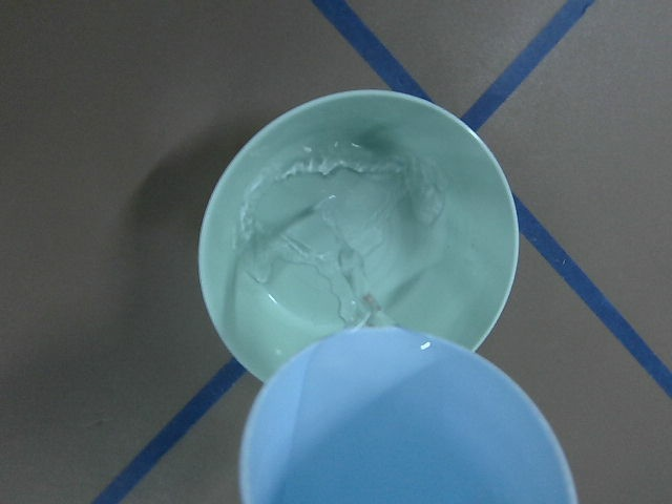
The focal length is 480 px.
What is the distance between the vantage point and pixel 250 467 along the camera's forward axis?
0.126 m

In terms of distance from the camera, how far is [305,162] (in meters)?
0.205

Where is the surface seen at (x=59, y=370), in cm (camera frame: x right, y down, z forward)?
(-12.2, 5.3, 21.3)

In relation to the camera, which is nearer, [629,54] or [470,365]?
[470,365]

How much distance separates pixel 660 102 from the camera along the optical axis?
233 millimetres

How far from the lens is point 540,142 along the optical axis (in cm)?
22.7

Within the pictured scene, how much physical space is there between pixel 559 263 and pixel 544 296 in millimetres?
19

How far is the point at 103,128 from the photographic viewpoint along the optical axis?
193 mm

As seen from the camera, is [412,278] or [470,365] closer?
[470,365]

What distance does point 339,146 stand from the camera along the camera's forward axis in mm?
204

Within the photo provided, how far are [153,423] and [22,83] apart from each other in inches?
6.09

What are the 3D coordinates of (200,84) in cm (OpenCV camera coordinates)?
(-5.5, -6.7, 19.5)

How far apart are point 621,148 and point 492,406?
0.513ft

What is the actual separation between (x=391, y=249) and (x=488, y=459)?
0.328ft

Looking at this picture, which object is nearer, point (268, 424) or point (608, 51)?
point (268, 424)

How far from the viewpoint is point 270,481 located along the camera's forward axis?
0.134 metres

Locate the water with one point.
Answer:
(336,226)

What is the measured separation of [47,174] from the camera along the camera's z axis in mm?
193
